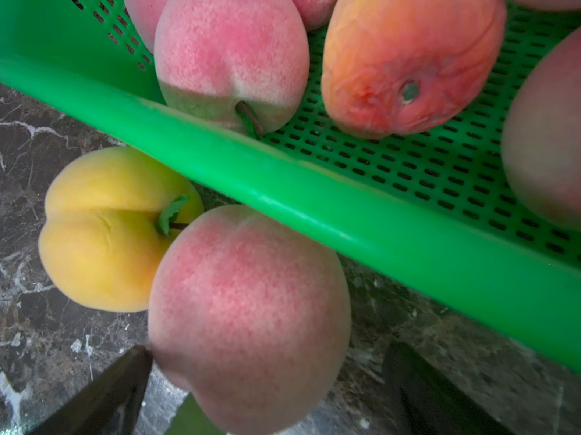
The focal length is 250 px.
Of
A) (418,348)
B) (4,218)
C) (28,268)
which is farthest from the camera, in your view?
(4,218)

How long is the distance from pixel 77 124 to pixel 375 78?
0.892ft

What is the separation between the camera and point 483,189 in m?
0.136

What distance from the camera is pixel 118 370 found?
7.3cm

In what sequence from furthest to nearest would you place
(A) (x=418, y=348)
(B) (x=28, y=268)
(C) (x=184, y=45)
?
(B) (x=28, y=268) → (A) (x=418, y=348) → (C) (x=184, y=45)

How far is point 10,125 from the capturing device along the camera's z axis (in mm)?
245

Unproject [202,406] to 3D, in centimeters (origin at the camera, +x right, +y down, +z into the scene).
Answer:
(-3.0, 5.9, 8.0)

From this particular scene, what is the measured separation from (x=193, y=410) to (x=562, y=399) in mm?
153

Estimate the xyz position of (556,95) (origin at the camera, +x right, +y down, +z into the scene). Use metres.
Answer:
(0.089, -0.038, 0.091)

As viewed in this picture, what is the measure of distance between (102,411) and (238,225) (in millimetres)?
64

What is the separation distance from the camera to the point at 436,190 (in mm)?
140

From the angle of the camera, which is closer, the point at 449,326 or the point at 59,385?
the point at 449,326

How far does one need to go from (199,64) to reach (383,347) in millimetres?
155

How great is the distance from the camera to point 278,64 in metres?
0.116

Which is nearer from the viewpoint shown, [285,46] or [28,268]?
[285,46]

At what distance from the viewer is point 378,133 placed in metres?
0.124

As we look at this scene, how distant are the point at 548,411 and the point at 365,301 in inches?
3.14

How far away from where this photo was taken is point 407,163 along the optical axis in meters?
0.147

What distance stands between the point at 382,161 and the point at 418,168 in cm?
1.9

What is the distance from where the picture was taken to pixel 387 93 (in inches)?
4.21

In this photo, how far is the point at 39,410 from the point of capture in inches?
6.27

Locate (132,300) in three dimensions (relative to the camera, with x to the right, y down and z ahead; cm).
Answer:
(-7.4, 3.6, 11.0)

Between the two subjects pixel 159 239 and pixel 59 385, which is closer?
pixel 159 239
